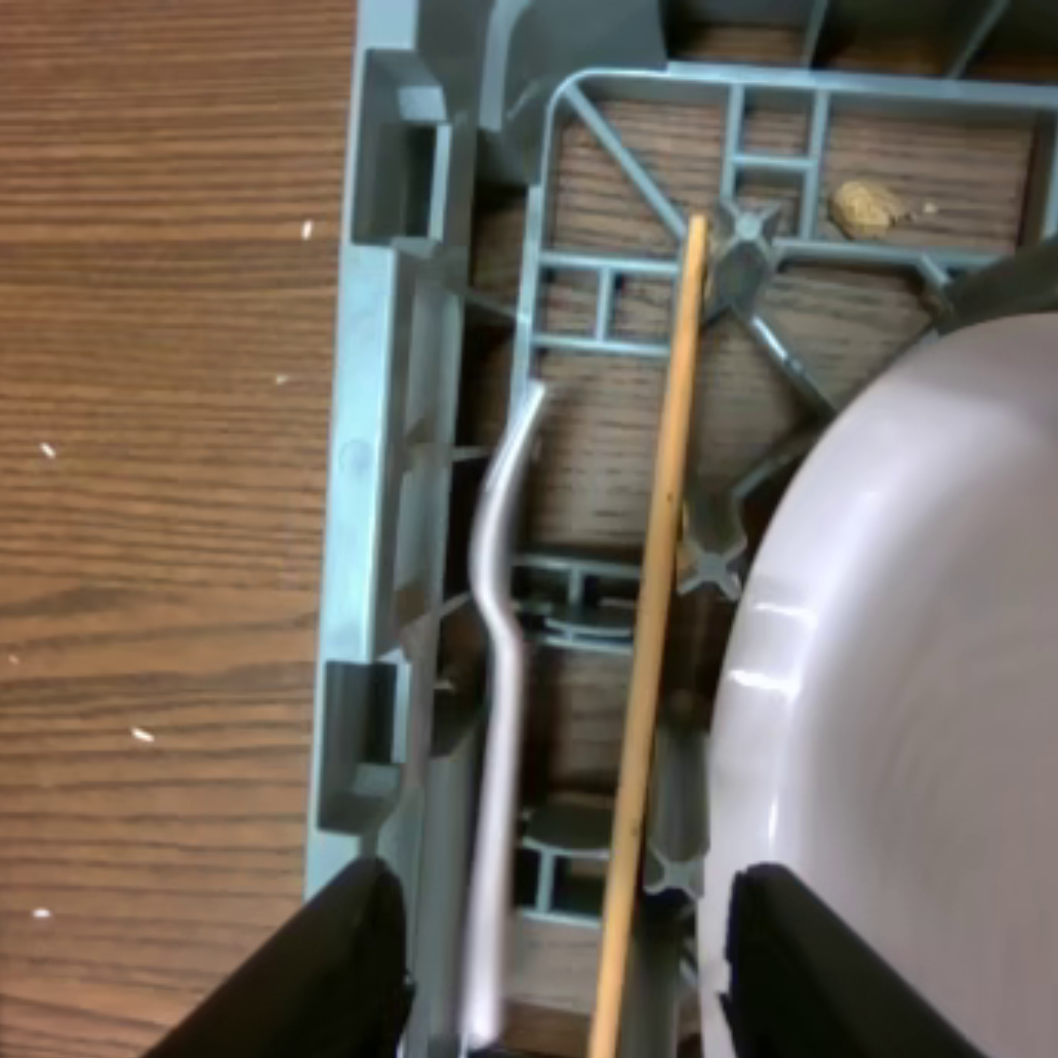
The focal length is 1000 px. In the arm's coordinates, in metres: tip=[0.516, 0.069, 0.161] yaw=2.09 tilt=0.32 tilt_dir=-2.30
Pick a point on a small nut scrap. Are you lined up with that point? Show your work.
Small nut scrap: pixel (865, 210)
Where the gripper would land: (629, 629)
Gap right in the picture ~ 0.053 m
Gap up in the picture ~ 0.096 m
Picture right, in the arm's axes = (cos(yaw), sin(yaw)) = (cos(2.09), sin(2.09)) = (-0.496, 0.868)
Picture up, in the arm's axes = (-sin(yaw), cos(yaw)) = (-0.868, -0.496)
Move = gap right * picture right + gap up * picture up = 0.053 * (-0.496, 0.868) + 0.096 * (-0.868, -0.496) = (-0.110, -0.002) m
New position = tip + move = (0.516, 0.069) + (-0.110, -0.002) = (0.406, 0.067) m
Length of the move = sqrt((-0.110)**2 + (-0.002)**2) = 0.110 m
Lined up (within 0.02 m)? 0.110 >= 0.02, so no
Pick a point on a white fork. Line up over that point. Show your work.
White fork: pixel (505, 708)
Where the gripper would land: (629, 629)
Gap right in the picture ~ -0.029 m
Gap up in the picture ~ -0.019 m
Picture right, in the arm's axes = (cos(yaw), sin(yaw)) = (cos(2.09), sin(2.09)) = (-0.496, 0.868)
Picture up, in the arm's axes = (-sin(yaw), cos(yaw)) = (-0.868, -0.496)
Move = gap right * picture right + gap up * picture up = -0.029 * (-0.496, 0.868) + (-0.019) * (-0.868, -0.496) = (0.031, -0.016) m
New position = tip + move = (0.516, 0.069) + (0.031, -0.016) = (0.547, 0.053) m
Length of the move = sqrt(0.031**2 + (-0.016)**2) = 0.035 m
Lined up before the move (within 0.02 m)? 0.035 >= 0.02, so no
